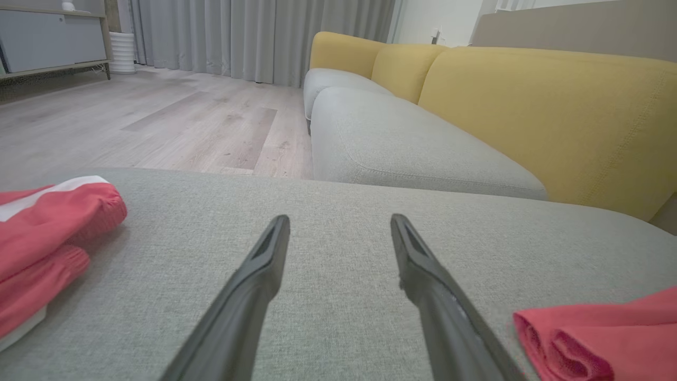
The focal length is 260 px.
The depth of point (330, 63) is 251 centimeters.
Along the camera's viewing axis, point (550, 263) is 26 centimeters out.
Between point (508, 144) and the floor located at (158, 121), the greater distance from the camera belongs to the floor located at (158, 121).
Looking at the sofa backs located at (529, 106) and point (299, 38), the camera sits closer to the sofa backs located at (529, 106).
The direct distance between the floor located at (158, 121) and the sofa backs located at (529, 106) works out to 180 centimeters.
